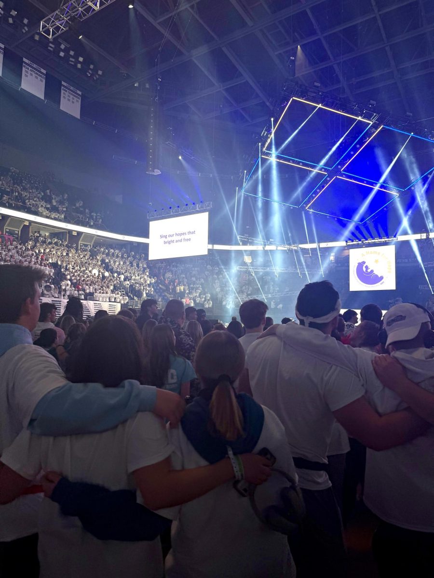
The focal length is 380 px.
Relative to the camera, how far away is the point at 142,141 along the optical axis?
19234mm

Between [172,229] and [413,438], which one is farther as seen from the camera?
[172,229]

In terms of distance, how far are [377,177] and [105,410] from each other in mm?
13661

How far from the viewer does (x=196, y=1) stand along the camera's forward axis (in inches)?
386

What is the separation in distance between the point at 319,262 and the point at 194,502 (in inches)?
744

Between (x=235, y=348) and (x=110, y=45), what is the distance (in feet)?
45.6

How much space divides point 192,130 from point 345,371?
1779 cm

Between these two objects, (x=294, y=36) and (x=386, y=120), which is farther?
(x=294, y=36)

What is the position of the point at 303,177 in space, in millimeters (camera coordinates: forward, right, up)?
(19094, 4300, 5546)

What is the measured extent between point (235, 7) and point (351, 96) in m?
5.33

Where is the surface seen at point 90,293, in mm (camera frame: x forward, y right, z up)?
(15430, -5082, -184)

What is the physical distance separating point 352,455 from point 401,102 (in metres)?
15.0

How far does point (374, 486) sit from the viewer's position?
5.04ft

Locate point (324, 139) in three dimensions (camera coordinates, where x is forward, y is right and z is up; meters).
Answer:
(16.66, 4.67, 6.49)

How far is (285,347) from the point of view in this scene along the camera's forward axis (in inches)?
67.4

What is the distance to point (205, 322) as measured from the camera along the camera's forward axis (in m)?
5.79

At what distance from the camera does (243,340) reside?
10.8ft

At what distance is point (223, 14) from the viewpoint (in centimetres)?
1080

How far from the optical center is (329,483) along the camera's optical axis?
1.62 metres

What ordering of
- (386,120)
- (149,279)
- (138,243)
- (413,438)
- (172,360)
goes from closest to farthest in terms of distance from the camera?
(413,438)
(172,360)
(386,120)
(149,279)
(138,243)

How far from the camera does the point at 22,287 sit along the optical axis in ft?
4.87

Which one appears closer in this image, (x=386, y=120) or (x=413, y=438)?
(x=413, y=438)

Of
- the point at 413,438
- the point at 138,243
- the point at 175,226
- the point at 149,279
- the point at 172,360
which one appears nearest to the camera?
the point at 413,438
